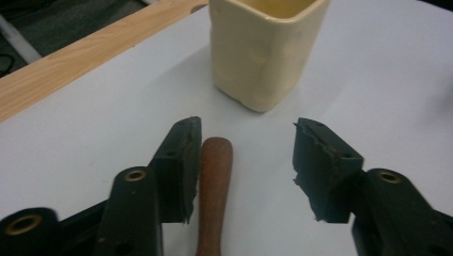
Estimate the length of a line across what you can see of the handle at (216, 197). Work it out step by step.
Actual size ≈ 2.1 cm
Edge pixels: (200, 196), (226, 198)
Size in pixels = sqrt((226 - 200)^2 + (198 - 196)^2) = 26 px
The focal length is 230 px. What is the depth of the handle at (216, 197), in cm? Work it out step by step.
Distance from the camera = focal length * actual size / size in pixels = 230 * 2.1 / 26 = 18.6 cm
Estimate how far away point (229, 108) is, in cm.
25.4
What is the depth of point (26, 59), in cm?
113.8
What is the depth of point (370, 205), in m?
0.07
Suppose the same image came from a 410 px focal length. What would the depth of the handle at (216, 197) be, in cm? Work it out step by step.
Distance from the camera = focal length * actual size / size in pixels = 410 * 2.1 / 26 = 33.1 cm
